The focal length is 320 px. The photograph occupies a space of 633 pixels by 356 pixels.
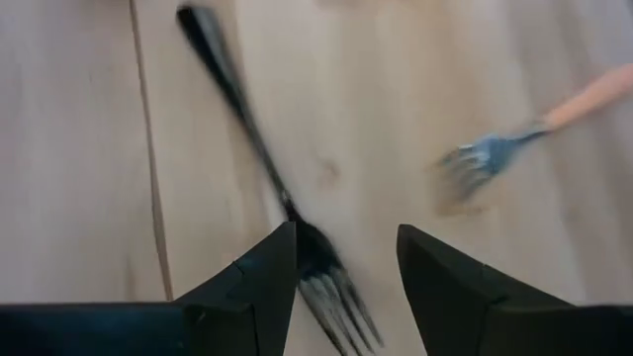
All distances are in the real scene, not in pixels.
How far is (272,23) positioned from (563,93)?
19.6 cm

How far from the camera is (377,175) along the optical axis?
163 millimetres

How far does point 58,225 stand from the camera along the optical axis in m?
0.12

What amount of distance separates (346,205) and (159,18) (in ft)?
0.40

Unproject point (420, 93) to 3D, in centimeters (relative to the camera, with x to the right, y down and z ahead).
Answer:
(5.7, -4.9, 17.9)

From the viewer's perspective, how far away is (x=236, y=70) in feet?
0.50

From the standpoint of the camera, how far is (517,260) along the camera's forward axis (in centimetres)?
17.8

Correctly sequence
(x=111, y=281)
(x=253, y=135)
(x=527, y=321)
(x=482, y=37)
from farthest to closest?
(x=482, y=37) → (x=253, y=135) → (x=111, y=281) → (x=527, y=321)

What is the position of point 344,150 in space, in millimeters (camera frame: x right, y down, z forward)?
(13, -15, 160)

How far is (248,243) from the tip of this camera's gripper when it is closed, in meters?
0.05

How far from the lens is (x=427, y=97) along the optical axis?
7.09 inches

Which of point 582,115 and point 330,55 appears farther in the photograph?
point 582,115

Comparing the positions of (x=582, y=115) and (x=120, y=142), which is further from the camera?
(x=582, y=115)

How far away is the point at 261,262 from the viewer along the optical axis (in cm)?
7.5

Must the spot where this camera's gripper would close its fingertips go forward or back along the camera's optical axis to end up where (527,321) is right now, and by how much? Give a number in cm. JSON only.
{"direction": "back", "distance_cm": 6.0}

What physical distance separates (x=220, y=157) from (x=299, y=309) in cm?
7.5

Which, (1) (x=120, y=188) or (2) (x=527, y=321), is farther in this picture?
(1) (x=120, y=188)

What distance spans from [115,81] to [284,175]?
0.08 metres

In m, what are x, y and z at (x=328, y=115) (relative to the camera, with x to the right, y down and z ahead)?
(0.005, -0.033, 0.161)

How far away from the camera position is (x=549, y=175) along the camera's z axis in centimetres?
19.6

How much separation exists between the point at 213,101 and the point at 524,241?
18.4 cm

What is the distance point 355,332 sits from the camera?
0.15 m

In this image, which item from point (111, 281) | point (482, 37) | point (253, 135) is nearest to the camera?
point (111, 281)

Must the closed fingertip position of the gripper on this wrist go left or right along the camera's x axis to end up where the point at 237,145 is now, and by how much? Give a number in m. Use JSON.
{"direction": "left", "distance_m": 0.047}

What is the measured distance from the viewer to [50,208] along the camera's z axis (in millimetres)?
121

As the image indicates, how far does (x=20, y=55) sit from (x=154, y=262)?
3.87 inches

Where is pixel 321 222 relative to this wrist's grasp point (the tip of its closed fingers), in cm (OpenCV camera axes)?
(-0.9, 0.0, 4.1)
